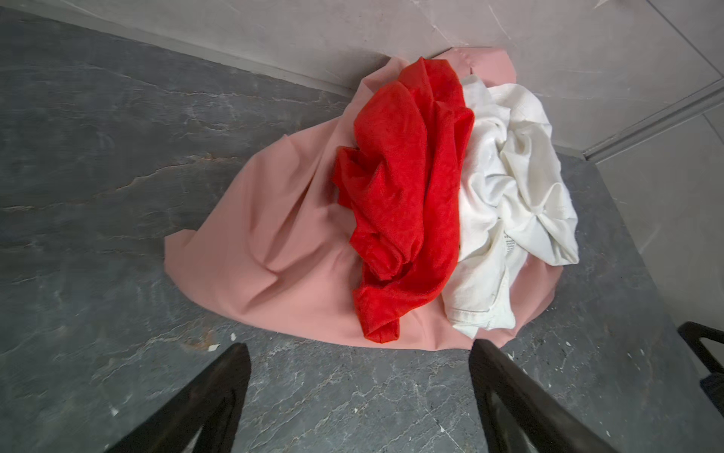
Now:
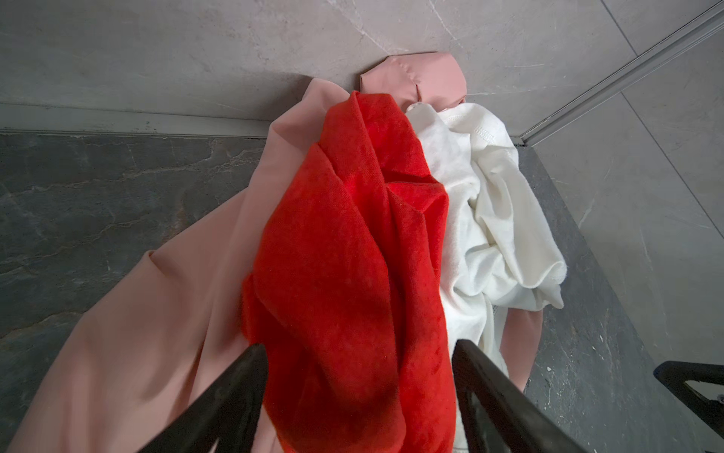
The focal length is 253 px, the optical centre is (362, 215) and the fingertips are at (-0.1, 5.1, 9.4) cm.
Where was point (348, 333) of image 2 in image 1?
[400, 150]
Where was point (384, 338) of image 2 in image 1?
[419, 158]
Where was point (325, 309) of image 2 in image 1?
[390, 138]
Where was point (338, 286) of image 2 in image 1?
[399, 131]
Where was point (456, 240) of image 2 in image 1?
[477, 152]
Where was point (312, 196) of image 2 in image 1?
[389, 94]
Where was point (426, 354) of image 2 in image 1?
[442, 187]
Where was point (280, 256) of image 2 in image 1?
[369, 118]
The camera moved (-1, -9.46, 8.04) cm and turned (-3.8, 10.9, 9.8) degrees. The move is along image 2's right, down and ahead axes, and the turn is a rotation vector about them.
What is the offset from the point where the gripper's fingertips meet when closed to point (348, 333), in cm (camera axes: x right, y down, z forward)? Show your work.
In image 1: (400, 150)
Lens distortion: small
Corrected for the turn = (400, 150) rotated by (3.8, -10.9, -9.8) degrees = (339, 131)
Shift in y = 131 - 333 = -202 px
Pixels from centre = 131 - 215 = -84 px
Depth = (focal length * move down - pixels from centre * move ahead) / shift = (253 * (-9.46) - (-84) * 8.04) / (-202) = (-2393.38 - (-675.36)) / (-202) = -1718.02 / (-202) = 8.5 cm
Right of the camera ~ -0.5 cm
Down from the camera ~ 3.7 cm
From the fingertips = (right, down, depth) - fingertips = (-0.5, 3.7, 8.5) - (-0.1, 5.1, 9.4) = (-0.4, -1.4, -0.9) cm
If I closed now, would that point be between the fingertips? maybe
